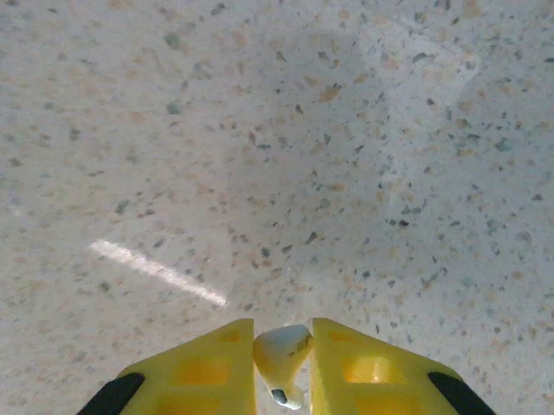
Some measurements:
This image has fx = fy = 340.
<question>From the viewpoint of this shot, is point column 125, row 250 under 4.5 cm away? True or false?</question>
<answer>False.</answer>
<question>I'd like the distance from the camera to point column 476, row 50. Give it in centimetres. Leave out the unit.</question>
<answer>8.4</answer>
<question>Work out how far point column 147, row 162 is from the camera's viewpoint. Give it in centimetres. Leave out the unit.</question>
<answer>10.1</answer>
